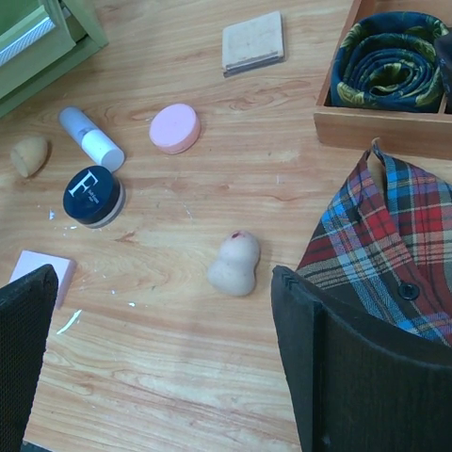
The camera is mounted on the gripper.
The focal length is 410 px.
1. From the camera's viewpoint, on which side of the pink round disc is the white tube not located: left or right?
right
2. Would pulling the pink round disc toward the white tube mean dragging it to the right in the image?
no
